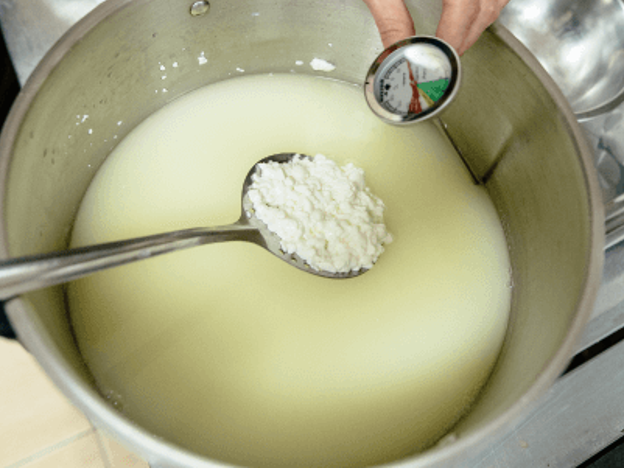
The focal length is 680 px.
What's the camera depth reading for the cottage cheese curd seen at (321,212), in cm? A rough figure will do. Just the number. 41
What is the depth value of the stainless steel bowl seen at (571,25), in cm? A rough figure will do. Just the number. 54
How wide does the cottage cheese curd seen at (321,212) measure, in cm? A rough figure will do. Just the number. 6
